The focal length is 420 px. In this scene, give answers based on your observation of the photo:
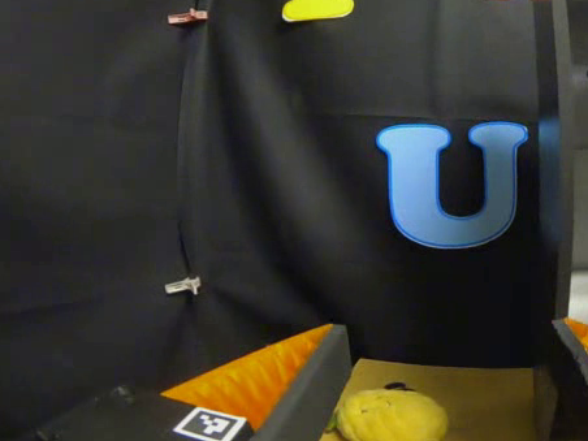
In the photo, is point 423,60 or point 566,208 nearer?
point 566,208

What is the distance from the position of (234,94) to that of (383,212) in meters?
0.466

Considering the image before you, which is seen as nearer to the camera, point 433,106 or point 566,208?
point 566,208

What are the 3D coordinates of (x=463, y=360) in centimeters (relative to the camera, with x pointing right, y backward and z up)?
(36.7, -89.8, -40.1)

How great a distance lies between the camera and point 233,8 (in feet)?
3.049

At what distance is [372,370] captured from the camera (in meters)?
0.960

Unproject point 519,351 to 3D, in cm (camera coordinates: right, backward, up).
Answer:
(48.2, -83.2, -37.7)

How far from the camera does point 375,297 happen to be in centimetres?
94.9

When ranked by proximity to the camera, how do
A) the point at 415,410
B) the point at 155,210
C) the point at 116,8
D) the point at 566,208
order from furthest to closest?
the point at 155,210, the point at 116,8, the point at 415,410, the point at 566,208

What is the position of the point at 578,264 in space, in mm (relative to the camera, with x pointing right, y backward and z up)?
(477, -602, -113)

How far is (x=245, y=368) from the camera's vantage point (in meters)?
0.131

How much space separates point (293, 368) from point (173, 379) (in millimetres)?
964

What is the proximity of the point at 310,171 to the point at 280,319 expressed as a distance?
17.46 inches

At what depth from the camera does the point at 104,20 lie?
72.9 cm

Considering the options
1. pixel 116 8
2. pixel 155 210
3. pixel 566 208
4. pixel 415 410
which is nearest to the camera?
pixel 566 208

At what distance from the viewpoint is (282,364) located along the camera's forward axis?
0.135 m

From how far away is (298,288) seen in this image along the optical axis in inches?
40.62

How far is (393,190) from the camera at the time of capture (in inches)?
34.19

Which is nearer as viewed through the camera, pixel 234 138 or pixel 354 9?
pixel 354 9

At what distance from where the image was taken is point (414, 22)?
78.4 centimetres

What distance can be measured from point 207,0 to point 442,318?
105.0cm

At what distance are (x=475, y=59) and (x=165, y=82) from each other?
721 millimetres

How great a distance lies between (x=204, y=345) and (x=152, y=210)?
0.421 meters
